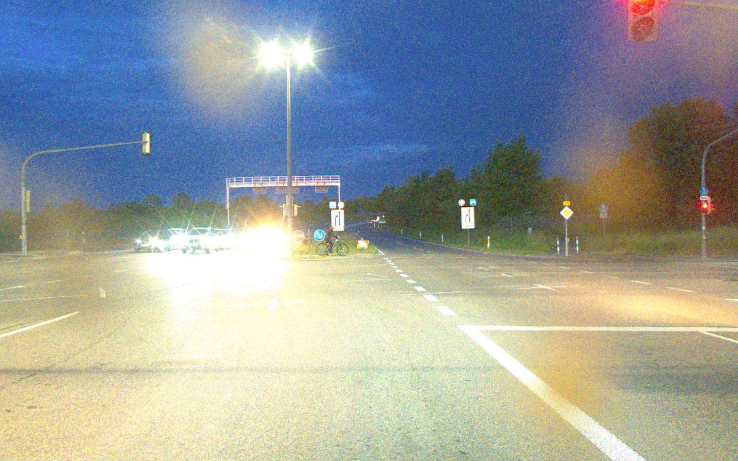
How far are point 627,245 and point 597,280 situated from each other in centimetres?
2546

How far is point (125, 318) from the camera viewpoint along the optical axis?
42.5ft

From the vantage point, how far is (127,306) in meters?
15.0

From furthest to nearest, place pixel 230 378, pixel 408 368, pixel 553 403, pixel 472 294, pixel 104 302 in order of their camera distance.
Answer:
pixel 472 294
pixel 104 302
pixel 408 368
pixel 230 378
pixel 553 403

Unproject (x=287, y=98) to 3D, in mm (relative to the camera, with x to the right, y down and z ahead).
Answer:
(-4651, -7183, 42242)

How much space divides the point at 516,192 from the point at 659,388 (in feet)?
202

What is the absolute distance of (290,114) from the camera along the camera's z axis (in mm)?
42321

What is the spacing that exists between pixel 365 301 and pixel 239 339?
20.9 feet

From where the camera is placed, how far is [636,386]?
7428mm

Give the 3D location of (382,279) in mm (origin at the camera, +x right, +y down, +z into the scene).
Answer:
(454, 1559, 24529)

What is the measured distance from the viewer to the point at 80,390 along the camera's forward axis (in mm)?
7088

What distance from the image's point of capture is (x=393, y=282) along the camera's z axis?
22870 millimetres

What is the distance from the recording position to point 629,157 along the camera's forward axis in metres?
58.0

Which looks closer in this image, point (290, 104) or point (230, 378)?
point (230, 378)

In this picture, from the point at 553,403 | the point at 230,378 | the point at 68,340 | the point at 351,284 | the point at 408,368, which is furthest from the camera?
the point at 351,284

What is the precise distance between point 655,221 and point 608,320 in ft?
155

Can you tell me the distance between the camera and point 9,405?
6526 mm

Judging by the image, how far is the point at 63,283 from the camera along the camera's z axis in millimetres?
22065

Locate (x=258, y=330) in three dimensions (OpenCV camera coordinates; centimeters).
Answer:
(-173, 148, 1153)

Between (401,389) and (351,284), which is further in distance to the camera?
(351,284)

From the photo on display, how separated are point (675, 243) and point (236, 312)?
121 ft

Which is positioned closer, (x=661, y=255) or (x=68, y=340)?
(x=68, y=340)

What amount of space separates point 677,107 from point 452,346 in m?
53.8
